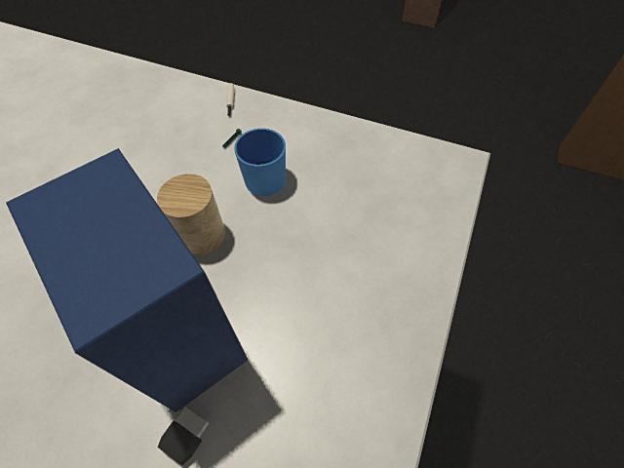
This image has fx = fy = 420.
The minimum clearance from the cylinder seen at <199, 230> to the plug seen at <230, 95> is 131 millimetres.
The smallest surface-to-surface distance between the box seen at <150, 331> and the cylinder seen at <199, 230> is 16 millimetres.
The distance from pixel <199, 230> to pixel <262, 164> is 112 millimetres.
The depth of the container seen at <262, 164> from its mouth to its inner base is 41 millimetres.
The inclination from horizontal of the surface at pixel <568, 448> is 0°.
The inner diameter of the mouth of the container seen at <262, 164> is 43 millimetres.
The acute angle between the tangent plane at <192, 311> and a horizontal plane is 90°.
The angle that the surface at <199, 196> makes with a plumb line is 90°.
